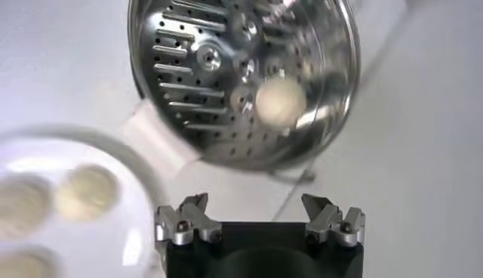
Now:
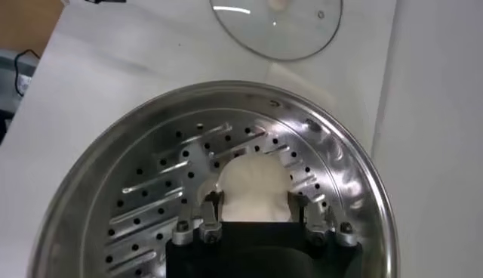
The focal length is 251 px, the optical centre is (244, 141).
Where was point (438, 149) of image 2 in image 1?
[392, 130]
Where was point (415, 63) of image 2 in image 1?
[400, 61]
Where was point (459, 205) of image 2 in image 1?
[391, 176]
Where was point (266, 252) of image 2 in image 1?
on the gripper
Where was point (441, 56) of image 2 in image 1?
[419, 67]
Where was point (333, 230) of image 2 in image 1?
on the gripper
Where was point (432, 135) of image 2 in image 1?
[392, 118]
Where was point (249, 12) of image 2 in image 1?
out of view
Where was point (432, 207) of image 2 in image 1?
[372, 167]
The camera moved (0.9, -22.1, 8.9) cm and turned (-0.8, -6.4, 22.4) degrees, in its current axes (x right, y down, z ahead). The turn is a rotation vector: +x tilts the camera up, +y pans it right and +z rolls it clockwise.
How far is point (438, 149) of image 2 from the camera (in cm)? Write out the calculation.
Match in image 1: (392, 130)
Lens distortion: small
With the camera's turn undone = (392, 130) rotated by (0.8, 6.4, -22.4) degrees = (415, 60)
Parallax in y = 60 − 149 = -89 px
Pixels from centre = 60 − 141 = -81 px
Depth = (focal length × move down − pixels from centre × move ahead) / parallax = (251 × (-22.1) − (-81) × 8.9) / (-89) = (-5547.1 − (-720.9)) / (-89) = -4826.2 / (-89) = 54.2 cm
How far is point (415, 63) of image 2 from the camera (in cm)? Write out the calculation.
Match in image 1: (400, 61)
Lens distortion: small
With the camera's turn undone = (400, 61) rotated by (0.8, 6.4, -22.4) degrees = (394, -12)
Parallax in y = -12 − 63 = -75 px
Pixels from centre = -12 − 141 = -153 px
Depth = (focal length × move down − pixels from centre × move ahead) / parallax = (251 × (-22.1) − (-153) × 8.9) / (-75) = (-5547.1 − (-1361.7)) / (-75) = -4185.4 / (-75) = 55.8 cm
